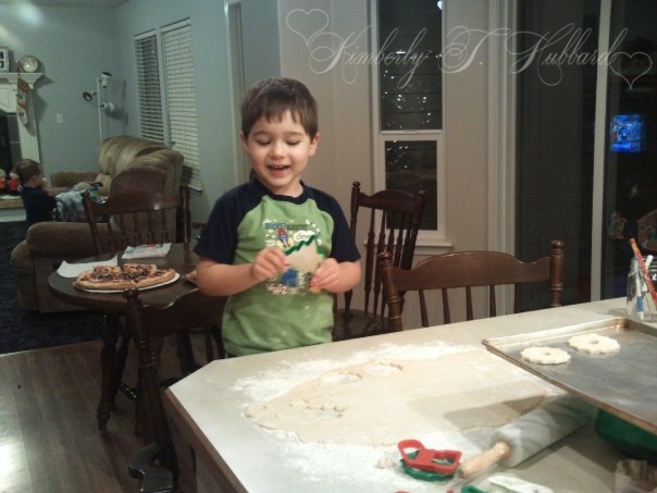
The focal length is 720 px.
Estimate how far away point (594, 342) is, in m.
1.034
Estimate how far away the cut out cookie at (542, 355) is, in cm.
97.1
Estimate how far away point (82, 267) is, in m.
2.771
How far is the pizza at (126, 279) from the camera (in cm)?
251.2
